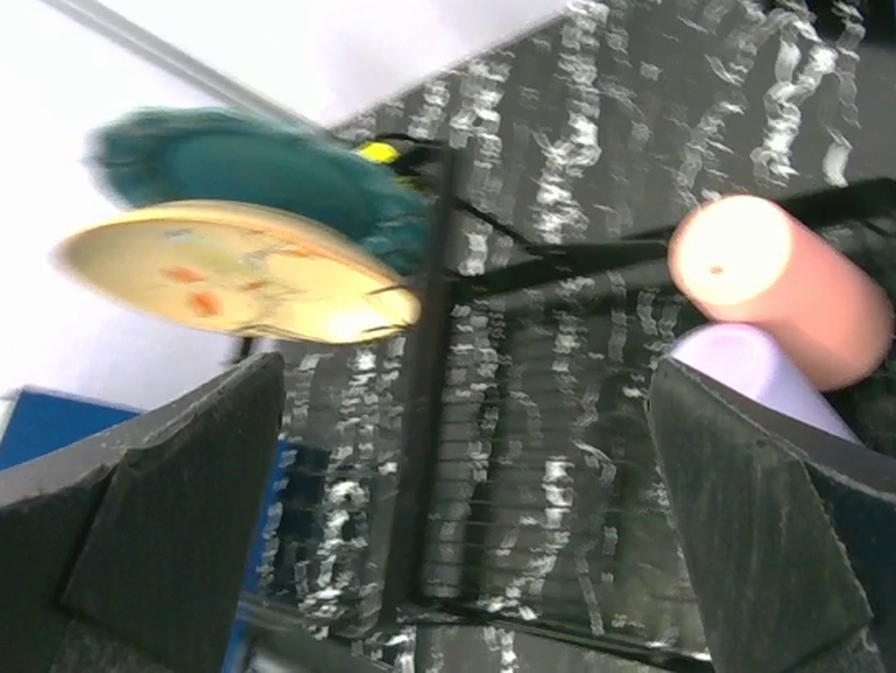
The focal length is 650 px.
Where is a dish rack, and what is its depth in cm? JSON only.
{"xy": [428, 377], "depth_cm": 32.8}
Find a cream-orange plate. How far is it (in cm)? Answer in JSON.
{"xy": [230, 272], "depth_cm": 40.2}
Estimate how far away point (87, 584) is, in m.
0.075
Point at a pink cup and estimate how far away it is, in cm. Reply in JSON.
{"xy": [781, 287], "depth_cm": 31.2}
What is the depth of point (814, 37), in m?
0.509
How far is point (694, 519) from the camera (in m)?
0.118
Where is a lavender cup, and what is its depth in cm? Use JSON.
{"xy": [758, 377], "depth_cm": 30.2}
